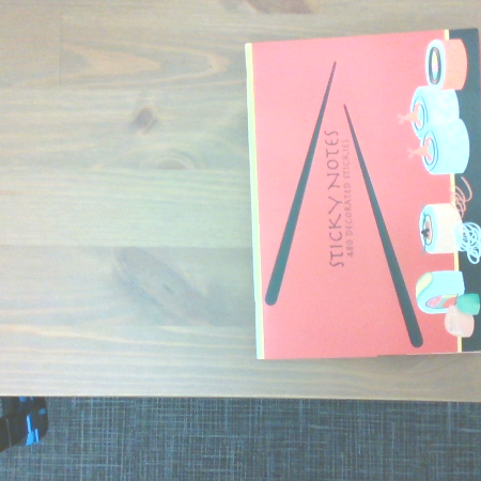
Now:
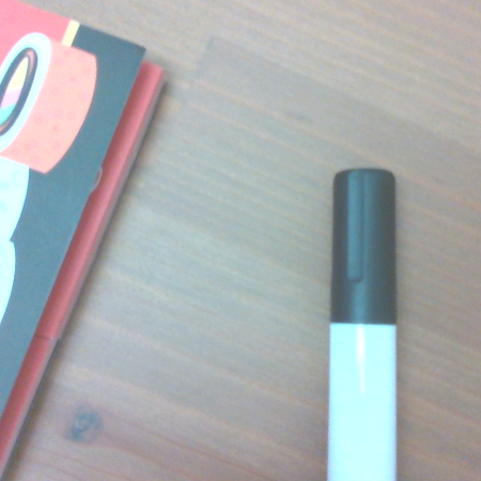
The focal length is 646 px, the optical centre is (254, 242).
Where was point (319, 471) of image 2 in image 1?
out of view
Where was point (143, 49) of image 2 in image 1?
[477, 29]
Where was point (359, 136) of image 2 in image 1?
out of view
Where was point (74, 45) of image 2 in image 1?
[450, 38]
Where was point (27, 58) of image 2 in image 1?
[434, 51]
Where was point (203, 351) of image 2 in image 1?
out of view
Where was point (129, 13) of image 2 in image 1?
[449, 19]
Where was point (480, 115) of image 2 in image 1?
out of view
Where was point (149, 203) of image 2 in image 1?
out of view
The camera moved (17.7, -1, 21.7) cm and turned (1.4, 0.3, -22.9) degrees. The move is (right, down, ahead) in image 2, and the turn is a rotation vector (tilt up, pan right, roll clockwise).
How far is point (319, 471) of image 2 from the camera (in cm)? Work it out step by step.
Same point in image 1: out of view, so can't triangulate
Estimated depth ≈ 15.0 cm
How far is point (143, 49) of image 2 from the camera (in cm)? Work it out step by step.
Same point in image 1: (477, 29)
Lens distortion: small
Corrected for the turn = (477, 29) rotated by (-1.4, -0.3, 22.9) degrees = (534, 148)
Parallax in x = 534 - 143 = 391 px
Pixels from centre = 534 - 254 = 280 px
Depth = (focal length · move right - pixels from centre · move ahead) / parallax = (646 · 17.7 - 280 · 21.7) / 391 = (11434.2 - 6076) / 391 = 5358.2 / 391 = 13.7 cm
